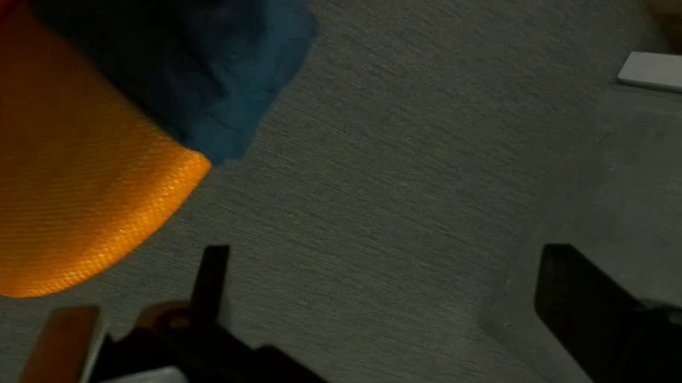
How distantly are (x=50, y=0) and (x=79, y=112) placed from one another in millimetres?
120

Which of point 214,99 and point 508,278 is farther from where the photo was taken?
point 508,278

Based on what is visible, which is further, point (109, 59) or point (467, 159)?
point (467, 159)

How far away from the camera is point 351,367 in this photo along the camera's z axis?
5.254 feet

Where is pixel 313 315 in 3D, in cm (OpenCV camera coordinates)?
(-7.4, 33.2, 150.3)

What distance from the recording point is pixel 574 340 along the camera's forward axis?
148 millimetres

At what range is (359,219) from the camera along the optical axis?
1475 mm

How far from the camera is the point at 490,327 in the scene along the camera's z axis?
1730 mm

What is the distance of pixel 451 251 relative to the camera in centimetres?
161.7

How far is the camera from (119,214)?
16.11 inches

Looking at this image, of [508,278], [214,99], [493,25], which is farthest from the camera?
[508,278]

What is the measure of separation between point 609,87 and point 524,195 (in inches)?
14.65

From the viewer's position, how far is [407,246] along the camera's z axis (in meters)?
1.556

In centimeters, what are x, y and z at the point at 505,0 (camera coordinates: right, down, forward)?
(40.1, -47.0, 145.1)

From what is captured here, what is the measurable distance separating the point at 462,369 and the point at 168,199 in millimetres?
1536

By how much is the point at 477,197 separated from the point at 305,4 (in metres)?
1.257

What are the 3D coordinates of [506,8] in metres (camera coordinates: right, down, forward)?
(0.404, -0.453, 1.457)

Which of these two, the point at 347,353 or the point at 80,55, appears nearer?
the point at 80,55

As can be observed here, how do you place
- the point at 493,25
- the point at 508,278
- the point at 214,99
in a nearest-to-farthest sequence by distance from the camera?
the point at 214,99, the point at 493,25, the point at 508,278

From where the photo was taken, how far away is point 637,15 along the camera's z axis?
5.255 ft

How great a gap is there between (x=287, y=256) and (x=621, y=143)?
920 mm

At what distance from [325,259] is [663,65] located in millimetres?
987

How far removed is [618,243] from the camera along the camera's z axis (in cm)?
147.3
